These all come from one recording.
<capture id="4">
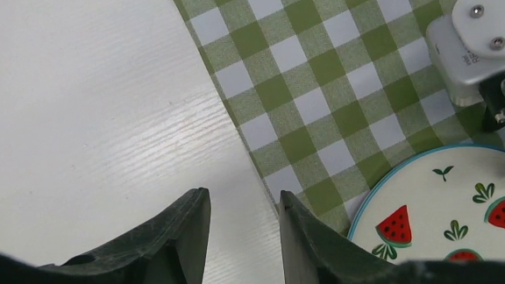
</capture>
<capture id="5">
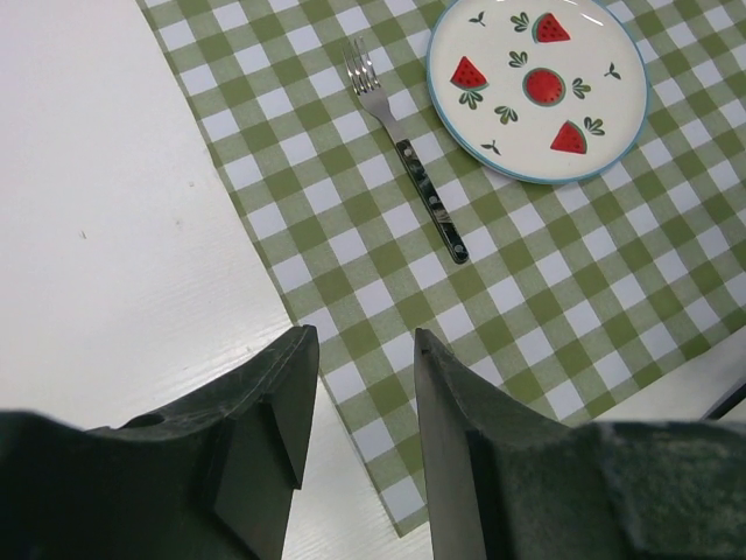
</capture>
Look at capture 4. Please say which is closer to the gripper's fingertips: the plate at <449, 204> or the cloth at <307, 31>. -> the cloth
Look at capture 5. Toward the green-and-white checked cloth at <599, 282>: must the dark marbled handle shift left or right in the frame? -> right
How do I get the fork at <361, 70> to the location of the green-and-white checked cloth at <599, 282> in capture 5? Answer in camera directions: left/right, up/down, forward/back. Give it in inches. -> 8.1 inches right; 7.5 inches down; 0.7 inches back
